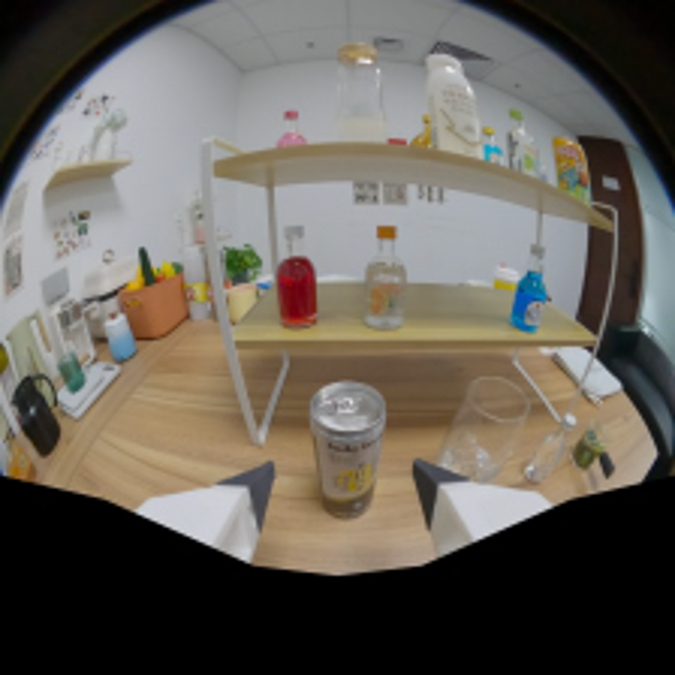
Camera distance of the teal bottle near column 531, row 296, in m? Estimated at 0.227 meters.
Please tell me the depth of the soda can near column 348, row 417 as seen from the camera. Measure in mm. Estimated at 169 millimeters.
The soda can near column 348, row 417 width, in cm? Maybe 4.5 centimeters.
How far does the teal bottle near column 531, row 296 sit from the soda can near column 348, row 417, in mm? Looks like 234 millimeters.
